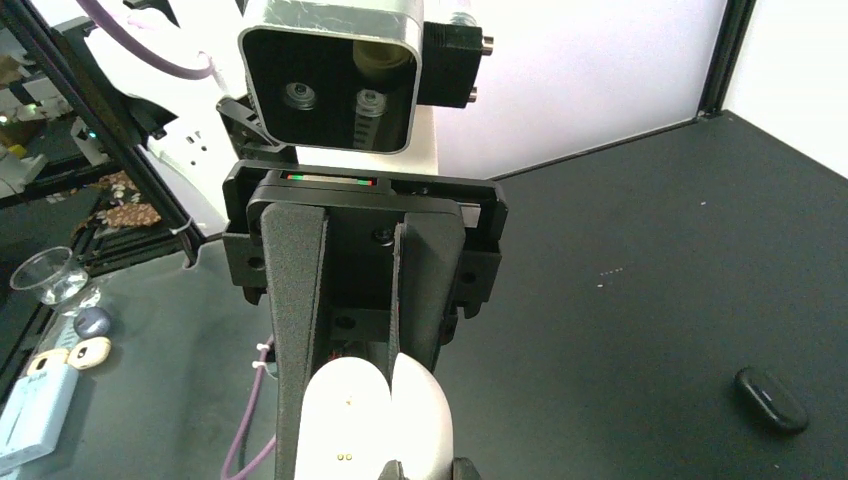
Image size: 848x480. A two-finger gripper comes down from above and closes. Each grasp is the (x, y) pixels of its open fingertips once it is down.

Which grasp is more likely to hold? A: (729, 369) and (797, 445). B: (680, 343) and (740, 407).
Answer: A

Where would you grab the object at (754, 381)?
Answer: [[718, 402], [816, 403]]

